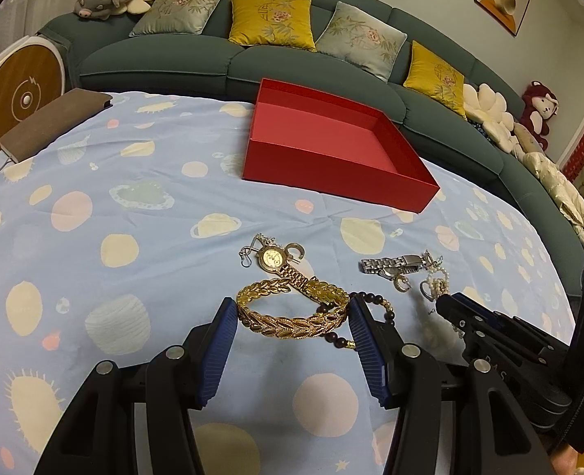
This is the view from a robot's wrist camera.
direct distance the surface at [216, 110]–the surface at [214, 269]: 0.286 m
the surface at [236, 206] observed depth: 0.239 m
spatial distance the surface at [362, 435] to the surface at [132, 75]: 1.155 m
the surface at [466, 61] distance from viewpoint: 1.111 m
closest between the surface at [132, 75] and the surface at [464, 306]: The surface at [464, 306]
distance from camera to the surface at [214, 269]: 0.190 m
